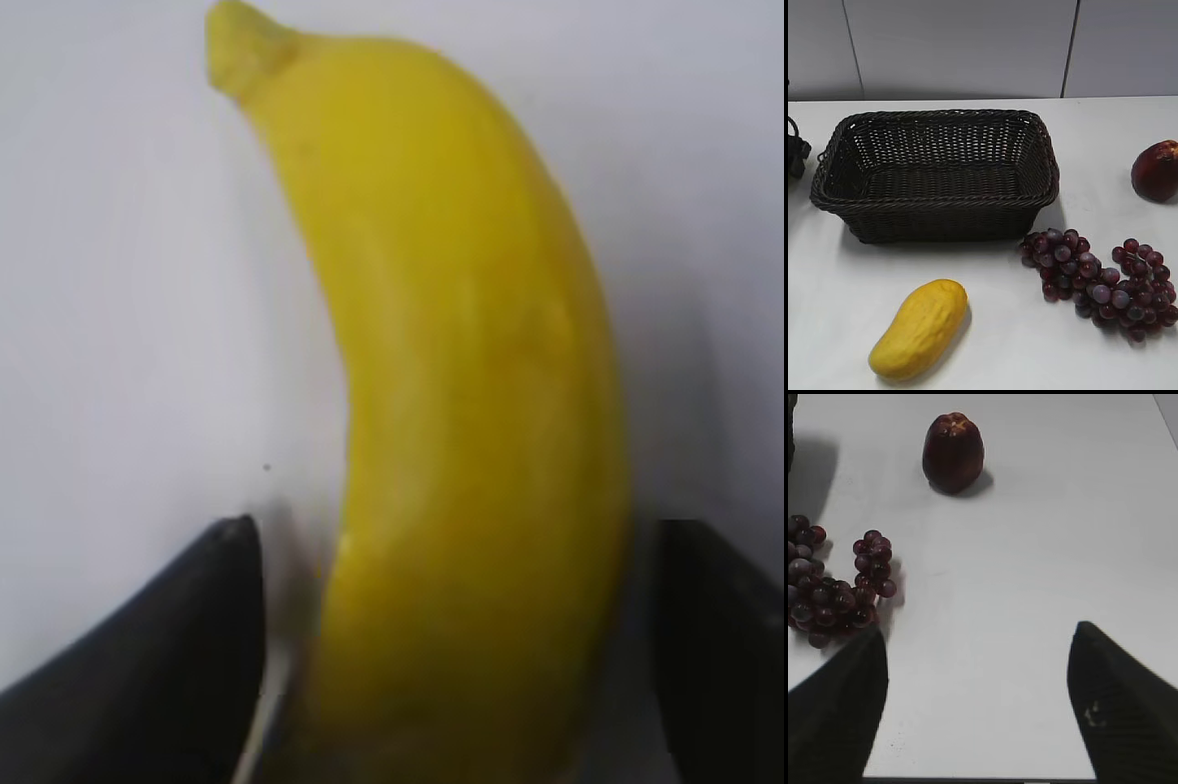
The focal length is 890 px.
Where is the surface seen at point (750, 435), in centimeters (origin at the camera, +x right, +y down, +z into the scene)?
(5.1, 0.6, 12.6)

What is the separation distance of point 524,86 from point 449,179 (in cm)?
4.7

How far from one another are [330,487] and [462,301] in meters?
0.06

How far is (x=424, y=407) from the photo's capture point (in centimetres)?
9.0

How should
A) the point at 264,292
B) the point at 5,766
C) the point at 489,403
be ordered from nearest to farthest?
the point at 5,766 → the point at 489,403 → the point at 264,292

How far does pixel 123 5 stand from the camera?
0.455 feet

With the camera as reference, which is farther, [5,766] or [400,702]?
[400,702]

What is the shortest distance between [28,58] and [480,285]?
9.3 centimetres

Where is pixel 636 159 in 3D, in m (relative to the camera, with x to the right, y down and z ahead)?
(0.036, -0.034, 0.127)

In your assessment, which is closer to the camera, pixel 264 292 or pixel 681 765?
pixel 681 765

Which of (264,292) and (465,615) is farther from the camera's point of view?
(264,292)

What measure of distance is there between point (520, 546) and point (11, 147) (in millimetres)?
104

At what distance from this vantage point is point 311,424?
137mm

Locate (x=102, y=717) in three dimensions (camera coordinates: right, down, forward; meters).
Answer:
(-0.023, 0.026, 0.076)

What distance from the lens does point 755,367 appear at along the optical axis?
12.6 centimetres

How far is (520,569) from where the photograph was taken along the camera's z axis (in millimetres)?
90

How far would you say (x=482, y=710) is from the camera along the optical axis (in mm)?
92

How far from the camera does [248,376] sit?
0.452ft

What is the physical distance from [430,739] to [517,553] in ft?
0.07

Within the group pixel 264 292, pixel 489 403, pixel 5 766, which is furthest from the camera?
pixel 264 292

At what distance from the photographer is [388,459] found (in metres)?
0.09

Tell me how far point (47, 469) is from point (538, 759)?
8.8cm

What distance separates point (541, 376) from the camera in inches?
3.57
